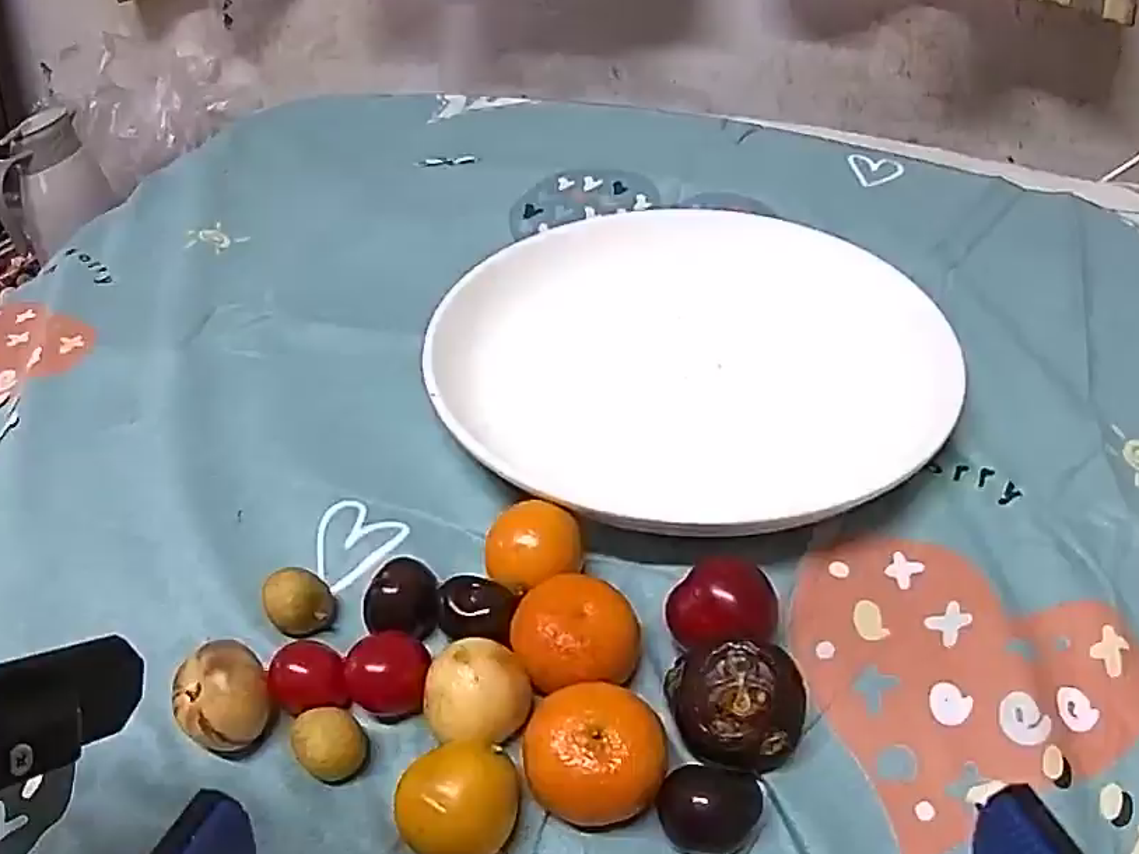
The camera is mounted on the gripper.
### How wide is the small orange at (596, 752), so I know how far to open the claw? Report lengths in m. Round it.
0.04 m.

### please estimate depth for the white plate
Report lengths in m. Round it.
0.42 m.

